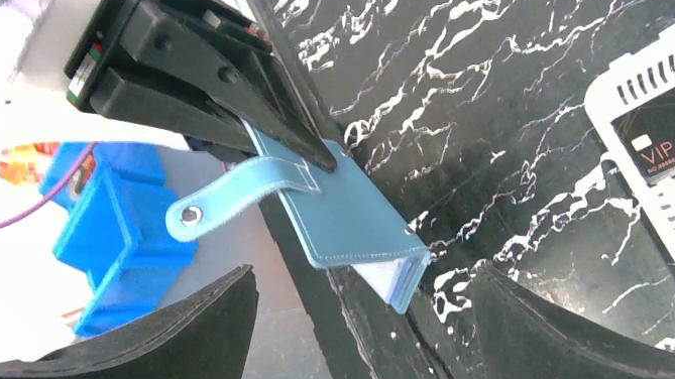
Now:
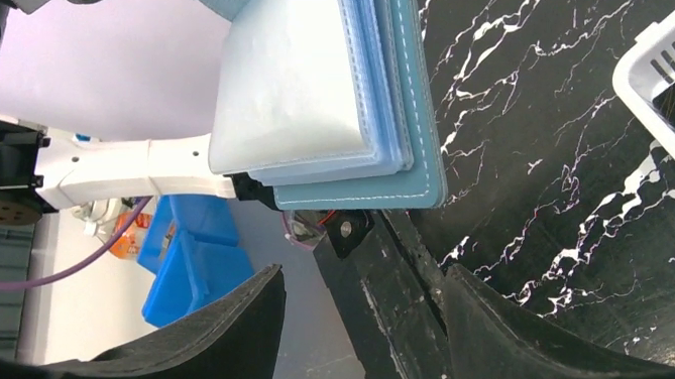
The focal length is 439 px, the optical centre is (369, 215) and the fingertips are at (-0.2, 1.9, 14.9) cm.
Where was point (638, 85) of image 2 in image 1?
[603, 104]
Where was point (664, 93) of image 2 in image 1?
[622, 116]
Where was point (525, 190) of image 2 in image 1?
[486, 177]
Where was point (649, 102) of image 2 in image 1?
[610, 122]
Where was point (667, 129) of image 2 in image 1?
[621, 148]
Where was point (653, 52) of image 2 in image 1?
[620, 79]
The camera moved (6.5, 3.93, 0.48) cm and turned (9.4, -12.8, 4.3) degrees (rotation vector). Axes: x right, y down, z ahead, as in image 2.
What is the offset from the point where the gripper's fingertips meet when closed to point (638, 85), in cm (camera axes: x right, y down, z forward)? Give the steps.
In image 1: (603, 104)
Lens distortion: small
With the camera's turn undone = (603, 104) rotated by (-9.4, 12.8, -4.3) degrees = (729, 144)
Shift in x = 729 - 638 = 91 px
Pixels from centre = 729 - 369 = 360 px
Depth = (focal length * move right - pixels from centre * move ahead) / shift = (439 * 6.5 - 360 * 0.48) / 91 = (2853.5 - 172.8) / 91 = 2680.7 / 91 = 29.5 cm
Right of the camera ~ 18.3 cm
Down from the camera ~ -8.9 cm
Offset = (right, down, depth) - fingertips = (18.3, -8.9, 29.5) - (-0.2, 1.9, 14.9) = (18.5, -10.8, 14.6) cm
If I closed now, would that point be between the fingertips? no
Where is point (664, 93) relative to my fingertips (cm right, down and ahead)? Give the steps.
In image 1: (622, 116)
Lens distortion: small
With the camera's turn undone = (622, 116) rotated by (-9.4, 12.8, -4.3) degrees = (757, 154)
Shift in x = 757 - 664 = 93 px
Pixels from centre = 757 - 369 = 388 px
Depth = (focal length * move right - pixels from centre * move ahead) / shift = (439 * 6.5 - 388 * 0.48) / 93 = (2853.5 - 186.24) / 93 = 2667.26 / 93 = 28.7 cm
Right of the camera ~ 19.6 cm
Down from the camera ~ -8.1 cm
Offset = (right, down, depth) - fingertips = (19.6, -8.1, 28.7) - (-0.2, 1.9, 14.9) = (19.8, -10.0, 13.8) cm
If I closed now, would that point be between the fingertips? no
